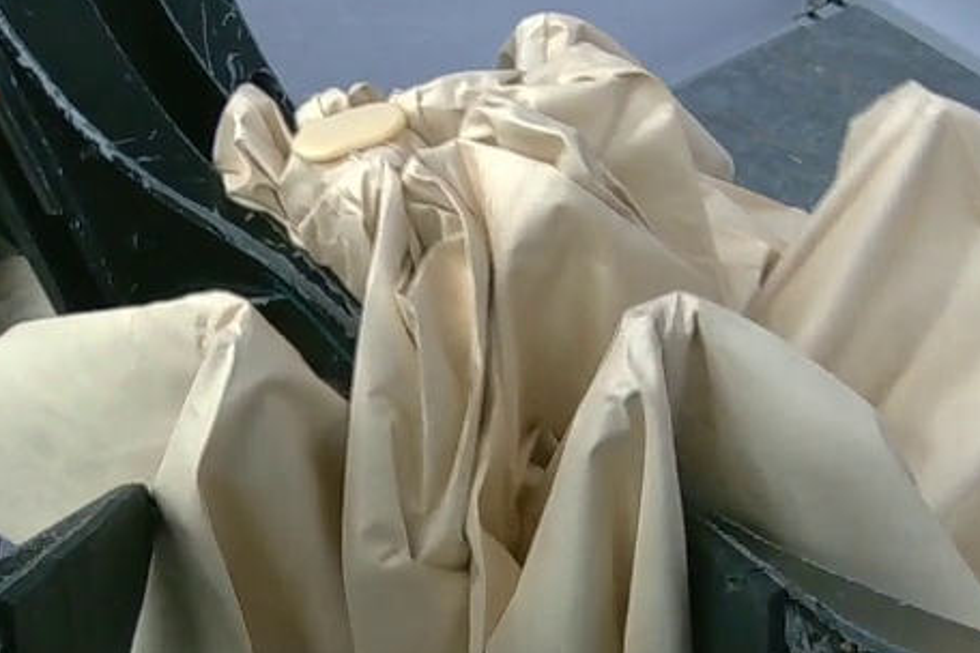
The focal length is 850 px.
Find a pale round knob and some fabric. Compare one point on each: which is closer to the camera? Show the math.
Pale round knob: pixel (355, 129), depth ≈ 15.9 cm
Fabric: pixel (413, 641), depth ≈ 13.8 cm
Comparison: 13.8 < 15.9
Closer: fabric
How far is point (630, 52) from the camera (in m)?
0.809
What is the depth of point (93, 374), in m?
0.160
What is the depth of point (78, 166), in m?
0.185
